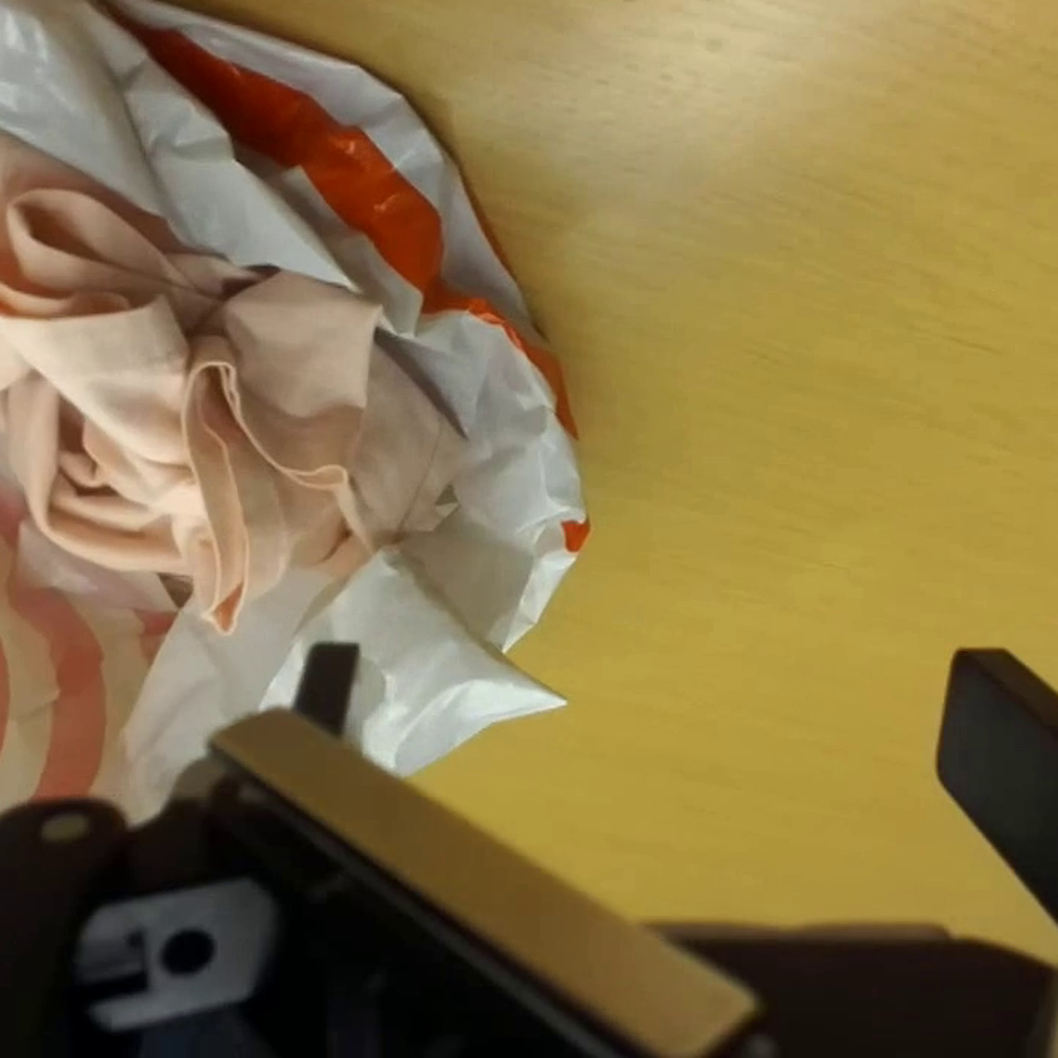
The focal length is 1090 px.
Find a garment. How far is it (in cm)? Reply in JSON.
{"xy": [238, 447], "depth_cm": 30.0}
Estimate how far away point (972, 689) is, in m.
0.154
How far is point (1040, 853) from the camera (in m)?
0.137
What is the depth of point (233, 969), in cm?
11.1
